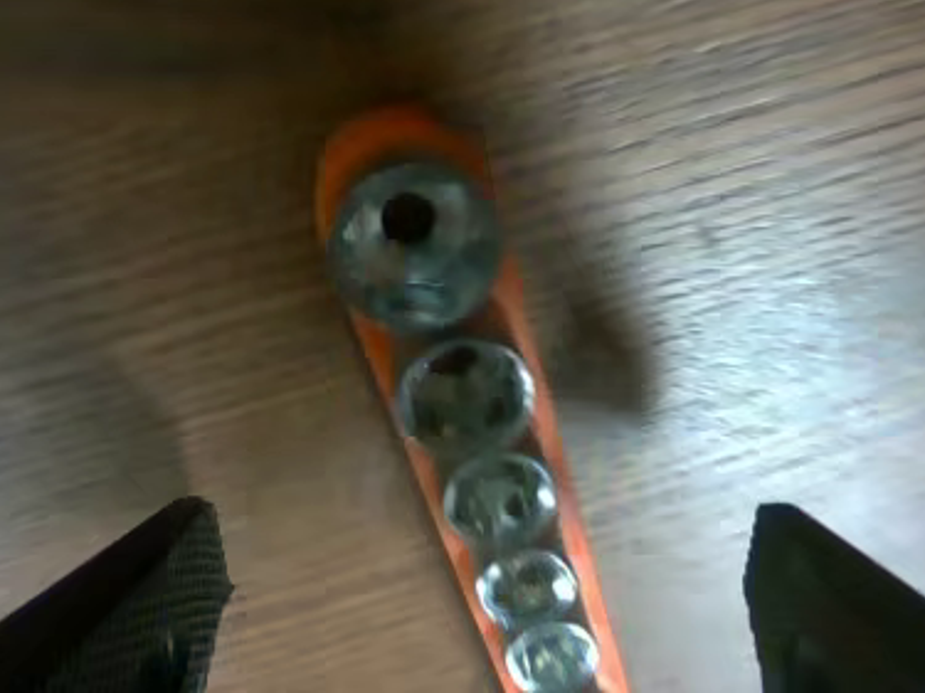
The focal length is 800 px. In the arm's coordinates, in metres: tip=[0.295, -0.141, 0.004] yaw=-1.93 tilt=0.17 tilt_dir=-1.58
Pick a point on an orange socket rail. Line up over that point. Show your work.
Orange socket rail: pixel (393, 136)
Where the gripper would land: (474, 540)
Gap right in the picture ≈ -0.007 m
Gap up in the picture ≈ 0.048 m
Picture right, in the arm's axes = (cos(yaw), sin(yaw)) = (cos(-1.93), sin(-1.93)) = (-0.352, -0.936)
Picture up, in the arm's axes = (-sin(yaw), cos(yaw)) = (0.936, -0.352)
Move = gap right × picture right + gap up × picture up = -0.007 × (-0.352, -0.936) + 0.048 × (0.936, -0.352) = (0.047, -0.010) m
Target = tip + move = (0.295, -0.141) + (0.047, -0.010) = (0.342, -0.151) m
Distance to move = √(0.047² + (-0.010)²) = 0.048 m
Lined up already (within 0.02 m)? 0.048 ≥ 0.02, so no
